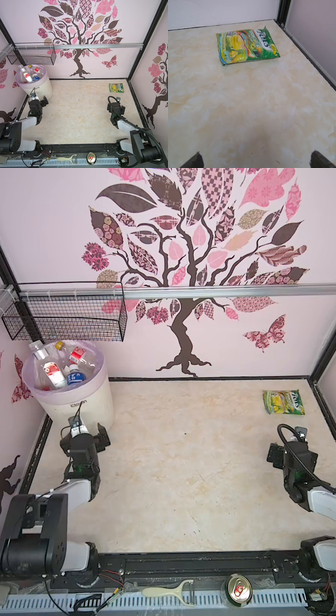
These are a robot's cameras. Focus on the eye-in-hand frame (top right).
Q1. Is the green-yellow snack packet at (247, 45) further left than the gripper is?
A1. Yes.

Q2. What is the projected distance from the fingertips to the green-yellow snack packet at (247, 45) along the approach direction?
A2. About 24.4 centimetres.

